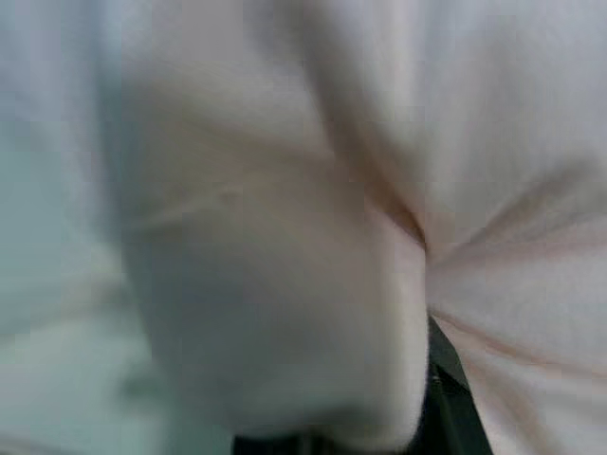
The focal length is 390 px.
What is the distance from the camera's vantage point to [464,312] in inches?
3.58

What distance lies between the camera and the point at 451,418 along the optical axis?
2.49 inches
